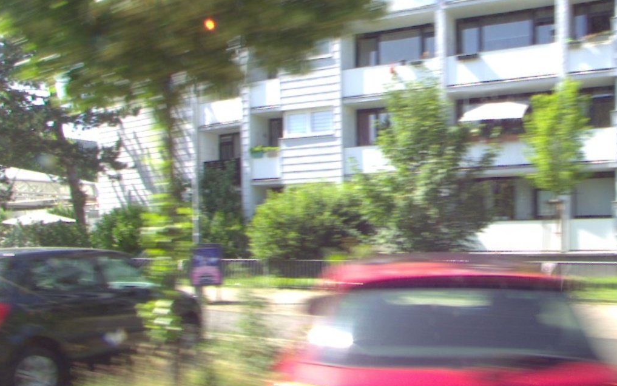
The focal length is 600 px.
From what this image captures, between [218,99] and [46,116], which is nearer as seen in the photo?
[218,99]

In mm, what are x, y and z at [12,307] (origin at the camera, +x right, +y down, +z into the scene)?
(-2716, 1052, 6087)

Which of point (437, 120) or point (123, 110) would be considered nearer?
point (123, 110)

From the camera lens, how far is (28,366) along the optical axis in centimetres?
612

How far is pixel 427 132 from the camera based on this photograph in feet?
48.6

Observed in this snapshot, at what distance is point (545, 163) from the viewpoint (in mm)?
13027

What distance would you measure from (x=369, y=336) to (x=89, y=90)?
313 cm

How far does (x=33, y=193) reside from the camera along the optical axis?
55.5m

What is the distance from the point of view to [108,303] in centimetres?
710

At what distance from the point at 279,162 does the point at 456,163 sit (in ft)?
33.9

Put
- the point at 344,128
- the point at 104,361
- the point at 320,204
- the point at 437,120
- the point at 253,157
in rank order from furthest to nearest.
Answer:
the point at 253,157 → the point at 344,128 → the point at 320,204 → the point at 437,120 → the point at 104,361

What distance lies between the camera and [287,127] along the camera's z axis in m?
23.1

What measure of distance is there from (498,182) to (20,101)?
18912 millimetres

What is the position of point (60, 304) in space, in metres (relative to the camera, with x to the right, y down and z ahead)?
(-2.51, 1.13, 6.64)

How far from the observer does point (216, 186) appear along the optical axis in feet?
80.8

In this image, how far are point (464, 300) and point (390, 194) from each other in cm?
1203

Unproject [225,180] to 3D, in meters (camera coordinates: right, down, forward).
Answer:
(-3.11, -0.44, 24.35)

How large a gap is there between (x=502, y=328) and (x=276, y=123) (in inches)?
897

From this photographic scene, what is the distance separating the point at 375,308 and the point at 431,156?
12165 mm

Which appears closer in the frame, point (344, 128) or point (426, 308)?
point (426, 308)

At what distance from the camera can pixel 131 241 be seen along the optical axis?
2201cm

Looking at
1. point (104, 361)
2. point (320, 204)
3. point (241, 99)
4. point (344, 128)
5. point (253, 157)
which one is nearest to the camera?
point (241, 99)

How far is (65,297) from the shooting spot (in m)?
6.66
